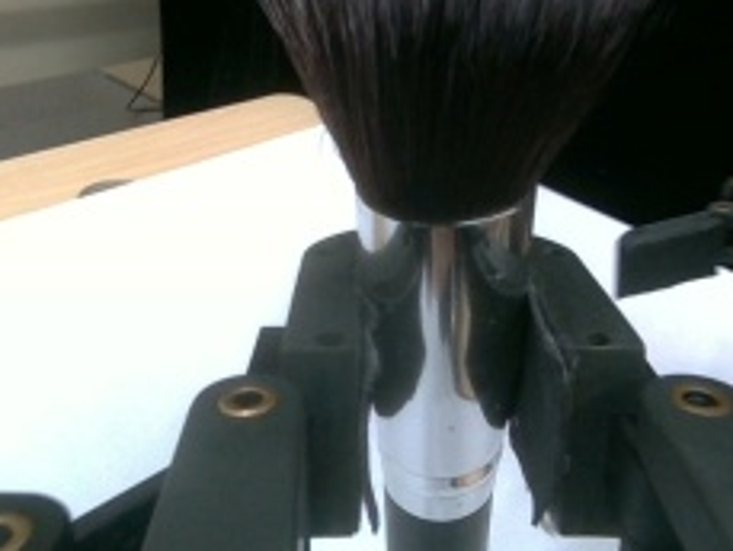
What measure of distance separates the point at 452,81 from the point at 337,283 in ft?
0.108

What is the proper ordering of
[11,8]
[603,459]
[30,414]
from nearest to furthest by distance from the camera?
[603,459] → [30,414] → [11,8]

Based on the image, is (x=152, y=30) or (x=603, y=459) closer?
(x=603, y=459)

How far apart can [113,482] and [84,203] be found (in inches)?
7.98

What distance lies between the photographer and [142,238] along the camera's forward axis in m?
0.390

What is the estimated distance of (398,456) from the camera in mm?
103

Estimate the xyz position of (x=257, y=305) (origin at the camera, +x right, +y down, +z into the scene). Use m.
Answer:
(-0.056, 0.015, 0.359)

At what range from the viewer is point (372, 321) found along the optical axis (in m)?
0.091

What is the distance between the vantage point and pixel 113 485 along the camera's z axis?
260 mm

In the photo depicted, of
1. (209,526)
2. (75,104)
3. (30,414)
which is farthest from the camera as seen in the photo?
(75,104)

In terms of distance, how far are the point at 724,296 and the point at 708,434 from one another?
1.386 feet

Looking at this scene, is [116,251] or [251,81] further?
[251,81]

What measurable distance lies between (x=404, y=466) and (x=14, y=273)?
11.98 inches

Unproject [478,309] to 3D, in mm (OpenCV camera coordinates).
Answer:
(14, 4, 87)

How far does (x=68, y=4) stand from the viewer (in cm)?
150.4

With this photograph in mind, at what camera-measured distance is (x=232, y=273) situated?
37.7 centimetres

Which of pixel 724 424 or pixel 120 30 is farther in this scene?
pixel 120 30

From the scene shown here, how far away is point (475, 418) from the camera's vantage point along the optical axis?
0.095 meters

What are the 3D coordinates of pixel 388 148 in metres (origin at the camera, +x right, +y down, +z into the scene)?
(0.003, -0.014, 0.079)

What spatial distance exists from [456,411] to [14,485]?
0.218 m

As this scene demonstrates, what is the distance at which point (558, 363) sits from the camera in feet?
0.259

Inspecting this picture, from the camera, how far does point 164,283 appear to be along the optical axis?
36.0 cm

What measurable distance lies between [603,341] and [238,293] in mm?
301
